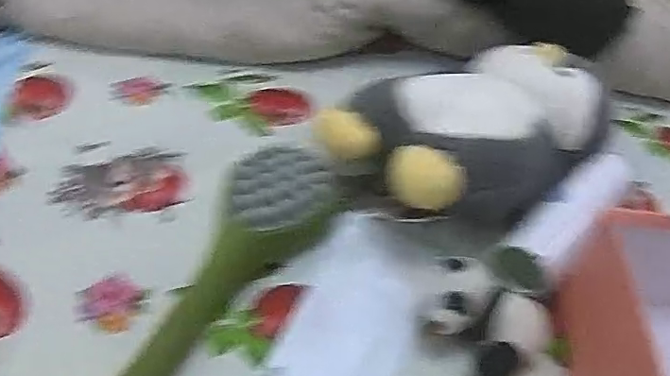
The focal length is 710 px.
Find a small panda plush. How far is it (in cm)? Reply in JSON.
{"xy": [508, 329], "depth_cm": 54.9}
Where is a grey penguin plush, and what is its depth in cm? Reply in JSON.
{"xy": [482, 141], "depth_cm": 58.3}
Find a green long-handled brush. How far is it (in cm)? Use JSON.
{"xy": [283, 205], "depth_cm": 59.0}
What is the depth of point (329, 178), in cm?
61.3
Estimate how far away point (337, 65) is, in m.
0.78
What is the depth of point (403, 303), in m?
0.60
